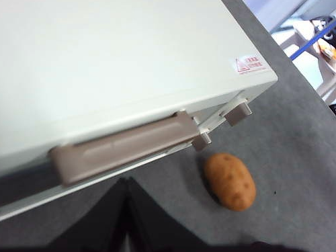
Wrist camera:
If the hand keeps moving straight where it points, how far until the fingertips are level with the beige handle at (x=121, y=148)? About 108 millimeters.
